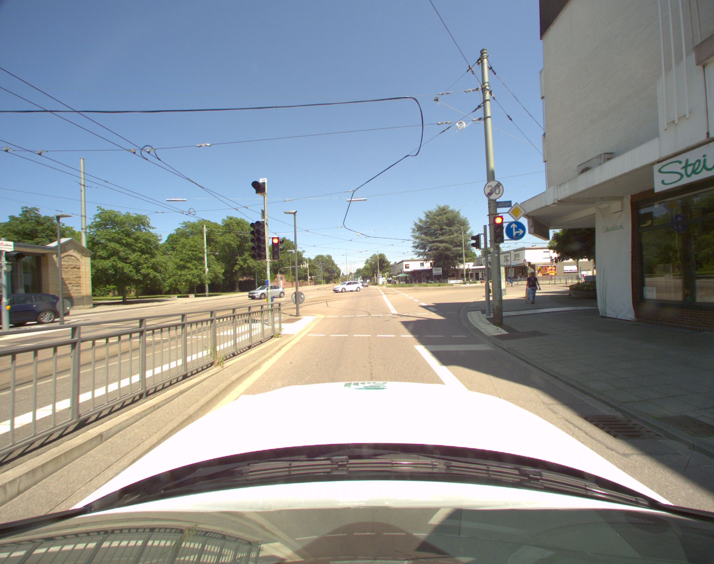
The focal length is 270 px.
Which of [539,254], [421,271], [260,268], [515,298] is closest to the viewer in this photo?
[515,298]

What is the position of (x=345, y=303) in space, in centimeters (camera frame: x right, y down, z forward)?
(-115, 157, 1876)

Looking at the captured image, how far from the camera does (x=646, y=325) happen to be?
21.0ft

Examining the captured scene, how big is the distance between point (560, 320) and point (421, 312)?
528 centimetres

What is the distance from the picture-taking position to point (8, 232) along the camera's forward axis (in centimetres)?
2550

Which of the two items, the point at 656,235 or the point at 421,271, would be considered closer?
the point at 656,235

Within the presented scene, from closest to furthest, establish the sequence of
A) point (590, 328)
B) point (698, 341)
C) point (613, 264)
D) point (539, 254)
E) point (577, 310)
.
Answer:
point (698, 341)
point (590, 328)
point (613, 264)
point (577, 310)
point (539, 254)

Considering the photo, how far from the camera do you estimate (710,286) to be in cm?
581

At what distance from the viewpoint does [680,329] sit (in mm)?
5793

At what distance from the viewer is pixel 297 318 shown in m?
11.3

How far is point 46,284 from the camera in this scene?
18750 millimetres

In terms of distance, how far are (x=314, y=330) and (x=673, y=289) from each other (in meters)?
9.34

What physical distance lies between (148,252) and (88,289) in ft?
23.7

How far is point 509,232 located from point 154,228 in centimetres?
3444

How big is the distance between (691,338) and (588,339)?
1608 millimetres

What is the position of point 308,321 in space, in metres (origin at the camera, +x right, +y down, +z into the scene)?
(-2.07, 1.58, 10.45)

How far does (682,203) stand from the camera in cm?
810

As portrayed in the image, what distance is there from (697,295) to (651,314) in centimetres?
92

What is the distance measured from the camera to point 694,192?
19.4 feet

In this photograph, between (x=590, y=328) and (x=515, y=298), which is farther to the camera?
(x=515, y=298)

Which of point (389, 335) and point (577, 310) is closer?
point (389, 335)

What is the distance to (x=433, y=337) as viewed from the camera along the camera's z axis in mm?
7084

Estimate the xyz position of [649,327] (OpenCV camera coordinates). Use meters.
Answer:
(6.59, 1.07, 6.13)
